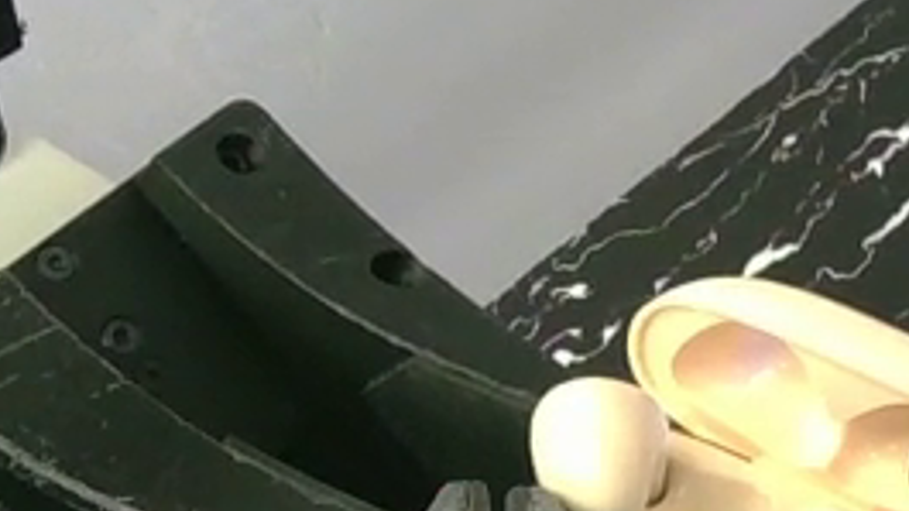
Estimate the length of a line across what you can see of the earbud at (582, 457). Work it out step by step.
True span ≈ 1.5 cm
Edges: (533, 457), (667, 457)
Span in the image = 667 − 533 = 134 px
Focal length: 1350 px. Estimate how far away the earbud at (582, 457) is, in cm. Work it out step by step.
Distance from the camera = focal length × true span / span in the image = 1350 × 1.5 / 134 = 15.1 cm
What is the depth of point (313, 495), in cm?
17.6
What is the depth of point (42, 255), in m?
0.21
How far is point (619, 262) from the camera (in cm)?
67.5
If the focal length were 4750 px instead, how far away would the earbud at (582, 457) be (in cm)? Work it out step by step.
Distance from the camera = focal length × true span / span in the image = 4750 × 1.5 / 134 = 53.2 cm
